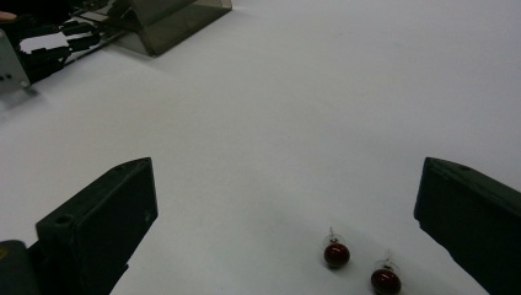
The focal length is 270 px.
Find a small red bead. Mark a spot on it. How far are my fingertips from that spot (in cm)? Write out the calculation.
Where the fingertips would meet: pixel (281, 162), depth ~ 11.2 cm
Small red bead: pixel (386, 282), depth ~ 11.1 cm
Ahead = object depth - fingertip depth = 11.1 - 11.2 = -0.1 cm
Right of the fingertips ~ 4.4 cm
Down from the fingertips ~ 5.0 cm
Total distance = sqrt(ahead**2 + right**2 + down**2) = sqrt((-0.1)**2 + 4.4**2 + 5.0**2) = 6.7 cm
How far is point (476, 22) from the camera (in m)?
0.237
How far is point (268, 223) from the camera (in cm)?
14.6
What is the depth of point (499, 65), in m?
0.193
